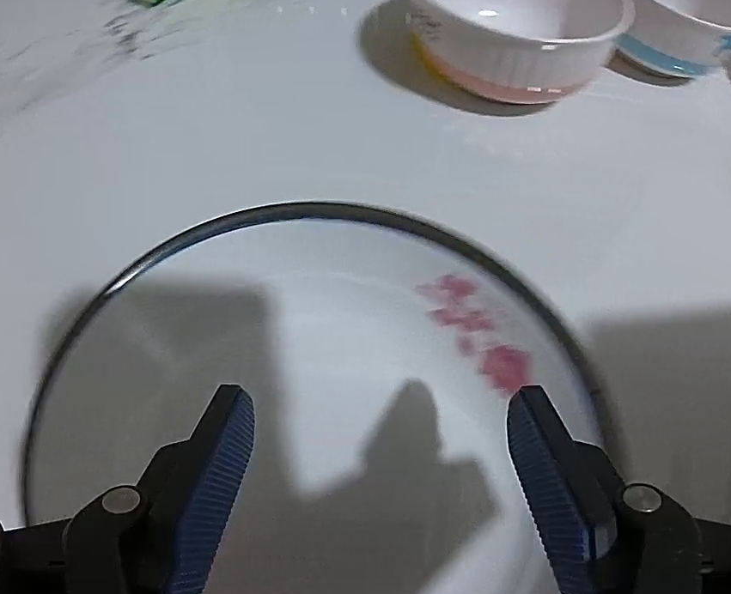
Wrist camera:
line length the point at (234, 64) to the point at (527, 177) (cm) = 18
camera depth of the point at (155, 362) (cm) = 18
direct distance the point at (317, 438)–the point at (155, 362) (cm) = 6
depth reading for the point at (317, 438) (cm) = 18
